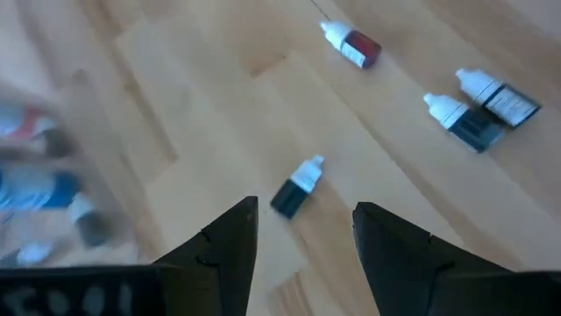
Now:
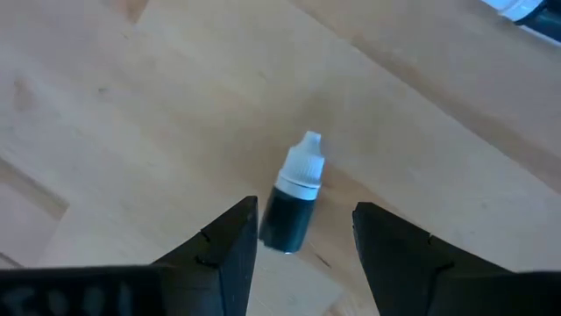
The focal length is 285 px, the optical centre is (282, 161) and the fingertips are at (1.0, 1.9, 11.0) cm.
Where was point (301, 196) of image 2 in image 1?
[302, 187]
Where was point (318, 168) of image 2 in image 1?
[316, 175]
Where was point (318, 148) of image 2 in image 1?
[320, 164]
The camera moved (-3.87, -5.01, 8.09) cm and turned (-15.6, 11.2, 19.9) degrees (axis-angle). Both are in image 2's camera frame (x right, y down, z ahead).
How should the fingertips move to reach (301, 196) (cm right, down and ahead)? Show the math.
In image 1: (302, 187)
Lens distortion: small
Corrected for the turn = (302, 187) rotated by (15.6, -11.2, -19.9) degrees = (241, 111)
Disparity in y = 111 − 196 = -85 px
Pixels from centre = 111 − 161 = -50 px
Depth = (focal length × move down − pixels from centre × move ahead) ÷ disparity = (285 × (-5.01) − (-50) × 8.09) ÷ (-85) = (-1427.85 − (-404.5)) ÷ (-85) = -1023.35 ÷ (-85) = 12.0 cm
Right of the camera = (x − centre x) × depth ÷ focal length = (301 − 282) × 12.0 ÷ 285 = 0.8 cm
Down from the camera = (y − centre y) × depth ÷ focal length = (196 − 161) × 12.0 ÷ 285 = 1.5 cm
Offset = (right, down, depth) − fingertips = (0.8, 1.5, 12.0) − (1.0, 1.9, 11.0) = (-0.2, -0.4, 1.0) cm
Between the fingers? maybe
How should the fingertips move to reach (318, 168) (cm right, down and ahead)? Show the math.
In image 1: (316, 175)
Lens distortion: small
Corrected for the turn = (316, 175) rotated by (15.6, -11.2, -19.9) degrees = (250, 95)
Disparity in y = 95 − 168 = -73 px
Pixels from centre = 95 − 161 = -66 px
Depth = (focal length × move down − pixels from centre × move ahead) ÷ disparity = (285 × (-5.01) − (-66) × 8.09) ÷ (-73) = (-1427.85 − (-533.94)) ÷ (-73) = -893.91 ÷ (-73) = 12.2 cm
Right of the camera = (x − centre x) × depth ÷ focal length = (318 − 282) × 12.2 ÷ 285 = 1.5 cm
Down from the camera = (y − centre y) × depth ÷ focal length = (168 − 161) × 12.2 ÷ 285 = 0.3 cm
Offset = (right, down, depth) − fingertips = (1.5, 0.3, 12.2) − (1.0, 1.9, 11.0) = (0.5, -1.6, 1.2) cm
Between the fingers? no
